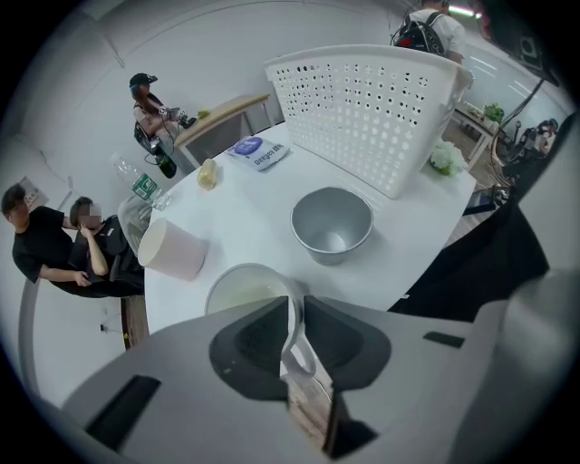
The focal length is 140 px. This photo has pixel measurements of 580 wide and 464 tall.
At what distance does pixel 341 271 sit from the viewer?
17.8cm

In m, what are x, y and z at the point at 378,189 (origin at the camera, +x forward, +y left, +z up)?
(0.222, -0.155, 0.075)

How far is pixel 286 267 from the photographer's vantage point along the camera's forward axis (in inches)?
7.67

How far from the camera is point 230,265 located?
213 millimetres

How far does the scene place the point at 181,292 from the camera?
0.680 feet

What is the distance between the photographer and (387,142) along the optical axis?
146mm

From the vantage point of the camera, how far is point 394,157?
0.152 m

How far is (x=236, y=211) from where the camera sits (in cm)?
26.5

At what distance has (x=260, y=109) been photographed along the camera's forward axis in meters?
1.720

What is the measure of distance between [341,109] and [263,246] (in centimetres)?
25.0

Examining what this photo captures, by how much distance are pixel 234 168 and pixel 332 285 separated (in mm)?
371

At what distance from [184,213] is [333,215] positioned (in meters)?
0.365

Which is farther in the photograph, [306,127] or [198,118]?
[198,118]

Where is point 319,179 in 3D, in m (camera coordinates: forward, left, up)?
(0.262, -0.052, 0.102)

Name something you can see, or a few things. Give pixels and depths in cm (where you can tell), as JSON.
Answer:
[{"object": "pale cup", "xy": [242, 292]}, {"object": "white table", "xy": [263, 204], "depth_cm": 25.9}]

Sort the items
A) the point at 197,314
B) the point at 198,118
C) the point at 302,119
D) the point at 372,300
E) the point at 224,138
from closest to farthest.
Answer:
the point at 372,300 → the point at 197,314 → the point at 302,119 → the point at 198,118 → the point at 224,138

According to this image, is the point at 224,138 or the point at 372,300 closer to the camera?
the point at 372,300

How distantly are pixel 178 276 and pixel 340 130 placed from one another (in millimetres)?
378
